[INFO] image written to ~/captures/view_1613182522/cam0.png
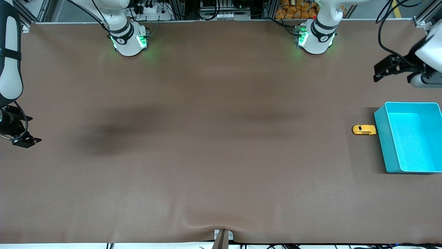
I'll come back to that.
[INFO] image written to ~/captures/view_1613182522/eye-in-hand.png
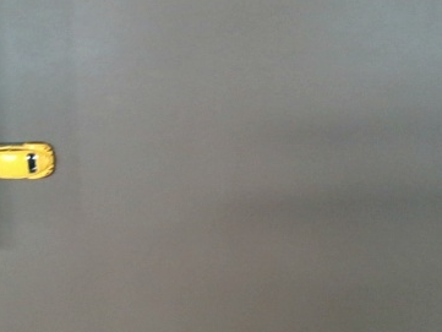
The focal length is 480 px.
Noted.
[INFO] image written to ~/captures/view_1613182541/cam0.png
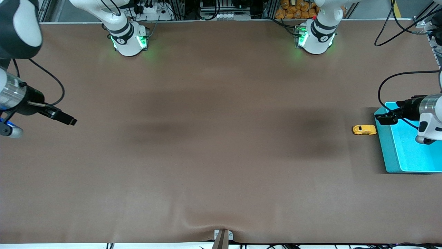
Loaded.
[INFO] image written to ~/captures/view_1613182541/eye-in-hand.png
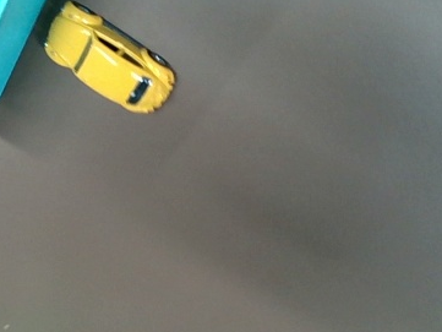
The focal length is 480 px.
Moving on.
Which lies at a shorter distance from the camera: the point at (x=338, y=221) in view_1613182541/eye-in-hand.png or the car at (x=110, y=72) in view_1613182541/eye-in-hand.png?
the car at (x=110, y=72) in view_1613182541/eye-in-hand.png

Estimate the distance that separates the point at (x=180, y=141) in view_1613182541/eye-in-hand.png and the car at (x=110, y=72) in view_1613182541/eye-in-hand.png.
about 0.090 meters

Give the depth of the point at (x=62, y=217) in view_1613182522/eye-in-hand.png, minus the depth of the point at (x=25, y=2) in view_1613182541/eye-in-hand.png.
0.302 meters

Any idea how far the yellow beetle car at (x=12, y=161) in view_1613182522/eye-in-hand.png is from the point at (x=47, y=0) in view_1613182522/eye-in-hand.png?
about 0.202 meters

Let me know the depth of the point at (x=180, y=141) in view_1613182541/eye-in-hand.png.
about 0.414 meters

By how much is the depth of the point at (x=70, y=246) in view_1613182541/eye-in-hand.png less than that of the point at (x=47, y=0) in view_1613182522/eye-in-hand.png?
0.095 meters

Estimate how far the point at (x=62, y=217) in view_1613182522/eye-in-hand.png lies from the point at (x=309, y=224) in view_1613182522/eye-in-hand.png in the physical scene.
about 0.333 meters

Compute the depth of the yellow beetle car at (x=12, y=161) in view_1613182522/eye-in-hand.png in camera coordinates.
about 0.568 meters

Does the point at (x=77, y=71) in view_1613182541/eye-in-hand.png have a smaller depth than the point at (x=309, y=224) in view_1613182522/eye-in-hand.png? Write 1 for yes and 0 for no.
1

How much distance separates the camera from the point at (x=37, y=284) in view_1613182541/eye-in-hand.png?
about 0.496 meters

